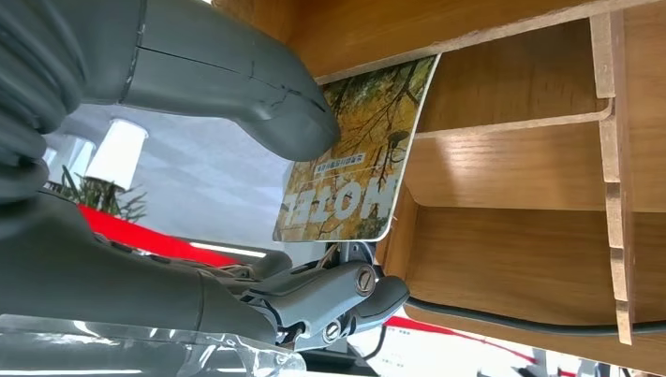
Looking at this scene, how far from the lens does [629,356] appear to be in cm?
17.4

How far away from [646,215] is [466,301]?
9.5 centimetres

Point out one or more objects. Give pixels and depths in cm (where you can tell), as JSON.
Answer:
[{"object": "room key card", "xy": [352, 173]}, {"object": "box", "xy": [526, 169], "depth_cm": 20.0}]

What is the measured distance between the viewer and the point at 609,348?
0.588 feet

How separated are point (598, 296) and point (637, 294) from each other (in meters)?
0.015

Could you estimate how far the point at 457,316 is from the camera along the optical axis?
0.684ft

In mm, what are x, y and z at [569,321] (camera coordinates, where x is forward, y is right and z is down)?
(191, 111, 63)

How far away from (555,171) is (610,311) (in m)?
0.068

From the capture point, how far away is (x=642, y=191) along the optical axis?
0.605ft

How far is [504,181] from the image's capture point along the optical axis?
0.212m

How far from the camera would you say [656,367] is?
6.61 inches

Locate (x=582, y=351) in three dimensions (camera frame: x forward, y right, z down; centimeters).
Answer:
(18.5, 11.3, 7.4)

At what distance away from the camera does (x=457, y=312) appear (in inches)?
8.13

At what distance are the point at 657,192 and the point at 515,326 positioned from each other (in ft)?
0.284

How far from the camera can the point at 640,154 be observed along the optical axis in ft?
0.550
